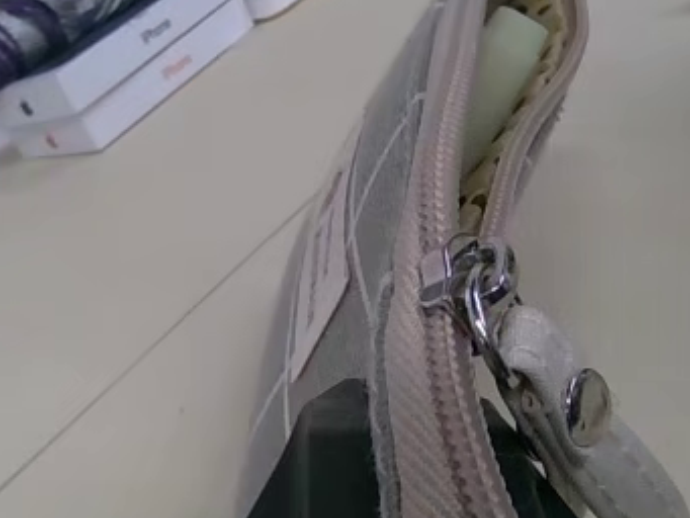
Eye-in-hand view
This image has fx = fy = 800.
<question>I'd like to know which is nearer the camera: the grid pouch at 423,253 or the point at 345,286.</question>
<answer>grid pouch at 423,253</answer>
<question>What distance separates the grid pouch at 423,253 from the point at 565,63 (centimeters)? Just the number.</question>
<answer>6.5</answer>
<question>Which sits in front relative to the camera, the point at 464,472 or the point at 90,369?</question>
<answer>point at 464,472</answer>
